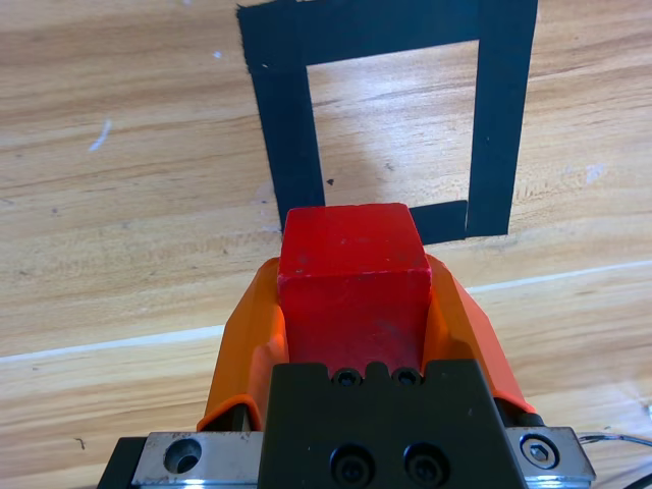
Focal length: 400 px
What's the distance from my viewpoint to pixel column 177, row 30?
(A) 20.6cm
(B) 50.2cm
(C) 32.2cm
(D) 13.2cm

(D)

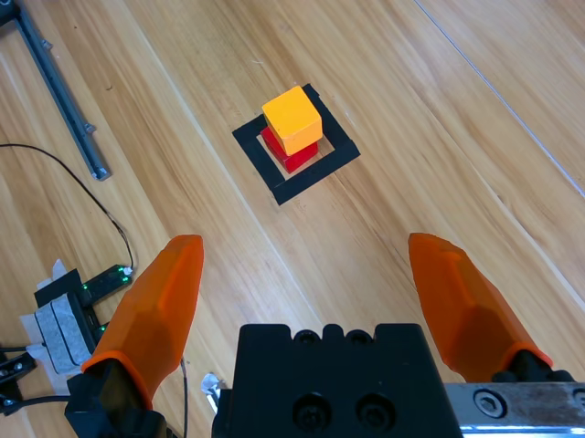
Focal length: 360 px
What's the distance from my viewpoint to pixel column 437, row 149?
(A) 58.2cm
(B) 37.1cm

(B)

